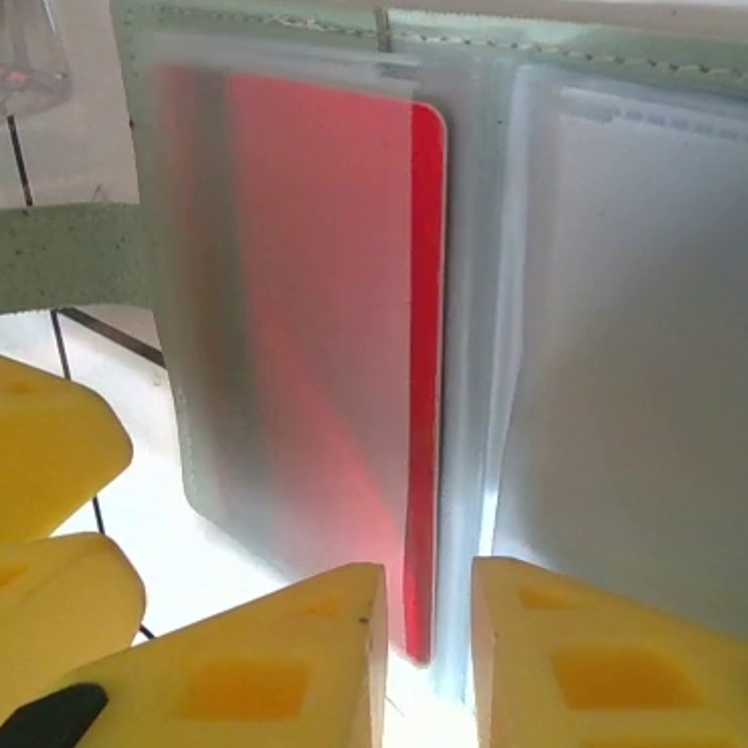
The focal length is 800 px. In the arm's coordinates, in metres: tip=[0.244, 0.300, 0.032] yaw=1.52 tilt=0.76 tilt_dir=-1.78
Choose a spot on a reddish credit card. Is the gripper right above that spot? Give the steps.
Reddish credit card: at (334, 211)
Going straight down, the gripper lands at: (530, 522)
Error right in the image ≈ -0.030 m
Error up in the image ≈ 0.039 m
Image right, in the arm's axes = (cos(yaw), sin(yaw)) = (cos(1.52), sin(1.52)) = (0.051, 0.999)
Image up, in the arm's axes = (-sin(yaw), cos(yaw)) = (-0.999, 0.051)
Move = error right · image right + error up · image up = -0.030 · (0.051, 0.999) + 0.039 · (-0.999, 0.051) = (-0.040, -0.028) m
Target = tip + move = (0.244, 0.300) + (-0.040, -0.028) = (0.204, 0.272) m
Distance to move = √((-0.040)² + (-0.028)²) = 0.049 m
Lined up (within 0.02 m)? 0.049 ≥ 0.02, so no
